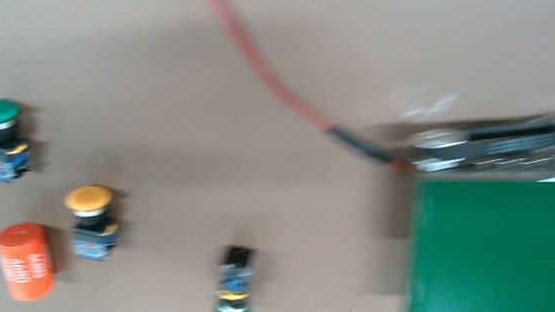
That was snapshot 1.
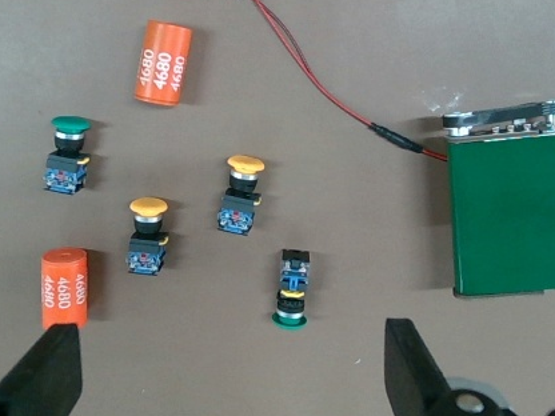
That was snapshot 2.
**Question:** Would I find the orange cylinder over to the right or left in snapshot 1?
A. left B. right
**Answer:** A

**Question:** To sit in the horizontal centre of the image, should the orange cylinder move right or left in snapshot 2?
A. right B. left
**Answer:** A

